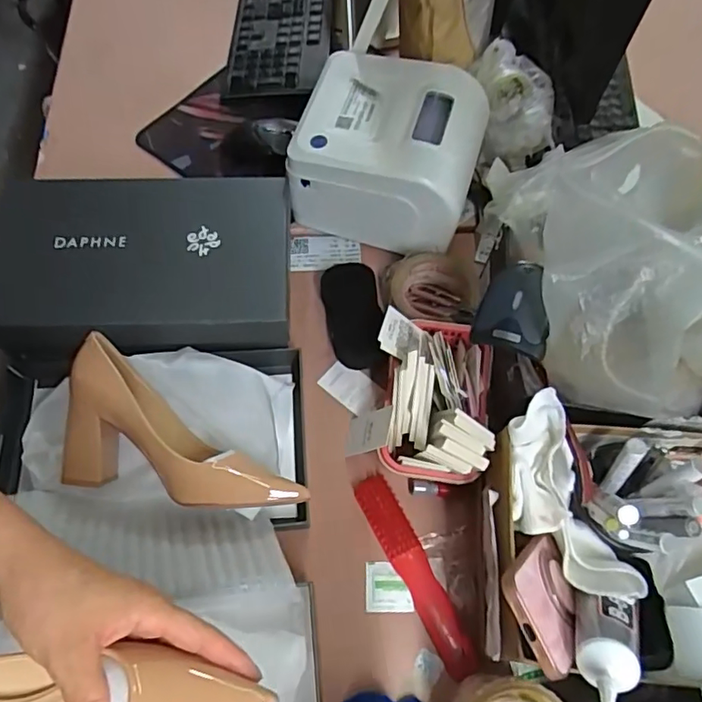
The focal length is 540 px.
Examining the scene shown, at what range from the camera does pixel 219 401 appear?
0.510m

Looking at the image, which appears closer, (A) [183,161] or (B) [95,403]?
(B) [95,403]

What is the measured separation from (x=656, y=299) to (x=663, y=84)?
51.8 centimetres

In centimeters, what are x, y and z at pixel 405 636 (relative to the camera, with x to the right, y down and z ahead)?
(4.9, 25.9, 47.3)

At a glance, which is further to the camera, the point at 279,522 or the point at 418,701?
the point at 279,522

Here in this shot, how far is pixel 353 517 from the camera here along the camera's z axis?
1.702ft

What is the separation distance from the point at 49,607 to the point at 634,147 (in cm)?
47.7

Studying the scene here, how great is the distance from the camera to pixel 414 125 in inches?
22.71

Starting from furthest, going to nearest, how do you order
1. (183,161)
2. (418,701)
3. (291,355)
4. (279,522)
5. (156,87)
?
(156,87) → (183,161) → (291,355) → (279,522) → (418,701)

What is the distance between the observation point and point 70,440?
1.615ft

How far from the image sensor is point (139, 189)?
58.1 cm

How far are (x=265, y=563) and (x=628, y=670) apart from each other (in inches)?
10.36

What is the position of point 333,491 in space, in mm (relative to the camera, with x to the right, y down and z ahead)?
(-17, 142, 530)

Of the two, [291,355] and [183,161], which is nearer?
[291,355]

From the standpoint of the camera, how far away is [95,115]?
1.431 m

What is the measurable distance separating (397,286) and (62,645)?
46.9 cm

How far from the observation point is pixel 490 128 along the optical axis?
0.675 meters

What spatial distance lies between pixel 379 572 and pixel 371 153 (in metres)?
0.412

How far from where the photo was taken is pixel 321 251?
66.9 cm

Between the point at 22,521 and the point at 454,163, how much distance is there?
49.7 centimetres

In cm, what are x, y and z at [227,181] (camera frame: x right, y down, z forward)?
(-13.2, -17.8, 58.1)

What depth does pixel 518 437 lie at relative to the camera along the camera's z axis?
0.440m

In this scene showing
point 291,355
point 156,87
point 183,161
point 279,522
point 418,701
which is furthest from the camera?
point 156,87
